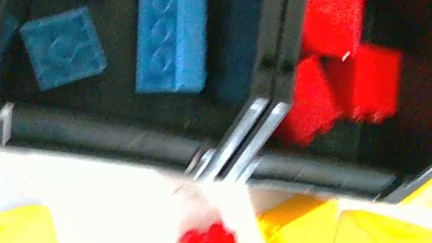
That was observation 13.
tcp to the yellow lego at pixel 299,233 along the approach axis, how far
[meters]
0.104
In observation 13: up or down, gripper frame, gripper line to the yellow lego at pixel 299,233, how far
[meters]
down by 0.112
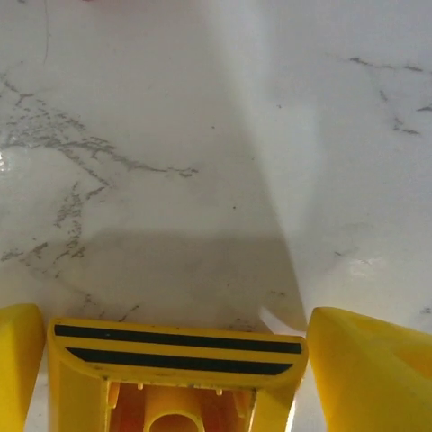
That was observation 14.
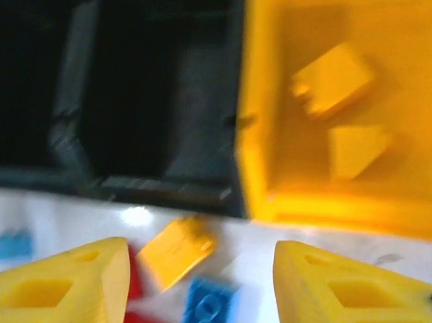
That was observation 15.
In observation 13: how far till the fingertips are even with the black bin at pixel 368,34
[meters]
0.214
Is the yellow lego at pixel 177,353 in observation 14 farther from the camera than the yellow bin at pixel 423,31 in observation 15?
No
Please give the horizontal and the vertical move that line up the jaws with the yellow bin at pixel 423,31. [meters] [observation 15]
right by 0.155 and up by 0.020
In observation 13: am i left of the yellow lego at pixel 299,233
Yes
